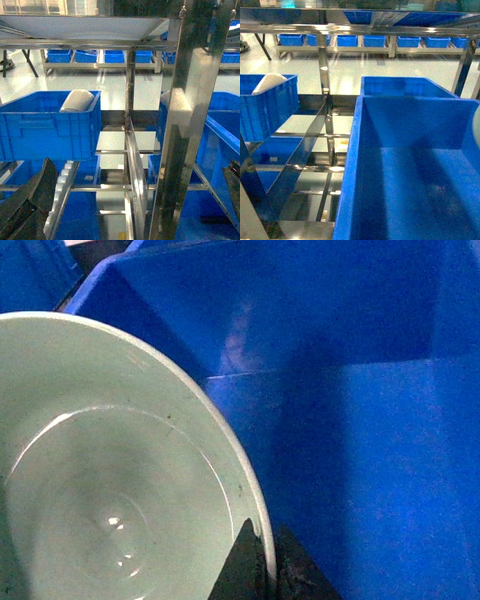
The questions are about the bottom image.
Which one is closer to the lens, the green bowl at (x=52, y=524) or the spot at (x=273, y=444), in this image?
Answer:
I'd say the green bowl at (x=52, y=524).
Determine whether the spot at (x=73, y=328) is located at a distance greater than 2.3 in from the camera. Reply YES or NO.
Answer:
YES
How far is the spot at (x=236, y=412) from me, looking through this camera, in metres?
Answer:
I'd say 0.510 m.
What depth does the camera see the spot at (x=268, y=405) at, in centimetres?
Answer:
Maybe 50.4 cm.
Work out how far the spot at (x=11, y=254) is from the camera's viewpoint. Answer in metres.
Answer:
The camera is 0.785 m from the spot at (x=11, y=254).
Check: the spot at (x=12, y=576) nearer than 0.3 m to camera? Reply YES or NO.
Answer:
YES
